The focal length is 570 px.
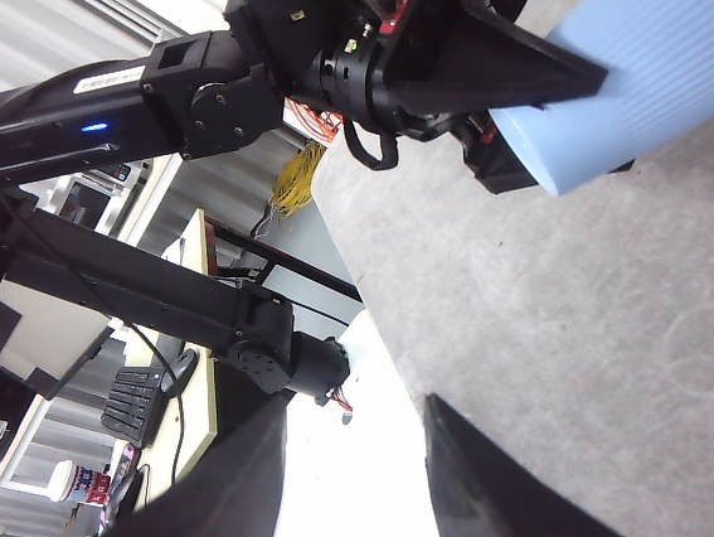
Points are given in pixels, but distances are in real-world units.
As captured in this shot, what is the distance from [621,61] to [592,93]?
0.013 meters

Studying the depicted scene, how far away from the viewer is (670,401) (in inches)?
12.60

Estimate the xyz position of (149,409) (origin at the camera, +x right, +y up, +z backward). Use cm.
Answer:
(-39.7, -26.8, -108.4)

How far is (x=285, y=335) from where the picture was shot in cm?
53.5

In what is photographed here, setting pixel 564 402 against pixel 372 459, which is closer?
pixel 564 402

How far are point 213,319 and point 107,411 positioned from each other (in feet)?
3.386

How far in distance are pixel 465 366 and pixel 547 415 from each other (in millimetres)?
92

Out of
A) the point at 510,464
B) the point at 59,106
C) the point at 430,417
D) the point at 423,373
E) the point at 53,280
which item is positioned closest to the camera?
the point at 510,464

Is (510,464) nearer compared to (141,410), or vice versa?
(510,464)

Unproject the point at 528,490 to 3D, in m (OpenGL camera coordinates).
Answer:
(0.025, -0.033, -0.085)

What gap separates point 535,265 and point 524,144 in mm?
236

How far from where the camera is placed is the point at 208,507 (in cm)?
8.0

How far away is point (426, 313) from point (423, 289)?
0.028 meters

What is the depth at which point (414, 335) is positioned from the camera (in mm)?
532

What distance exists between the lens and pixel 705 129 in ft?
1.220

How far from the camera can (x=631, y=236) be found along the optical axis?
15.15 inches

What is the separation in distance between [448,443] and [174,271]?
0.430 m

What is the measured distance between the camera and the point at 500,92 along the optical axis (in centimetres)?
21.4

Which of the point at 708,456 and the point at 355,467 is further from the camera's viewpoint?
the point at 355,467

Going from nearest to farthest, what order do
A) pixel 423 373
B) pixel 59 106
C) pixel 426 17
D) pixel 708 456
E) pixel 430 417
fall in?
pixel 430 417
pixel 426 17
pixel 708 456
pixel 59 106
pixel 423 373

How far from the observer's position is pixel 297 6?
0.254m

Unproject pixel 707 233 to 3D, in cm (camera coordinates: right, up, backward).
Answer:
(20.8, 2.1, -34.3)

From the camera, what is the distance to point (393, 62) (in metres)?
0.234
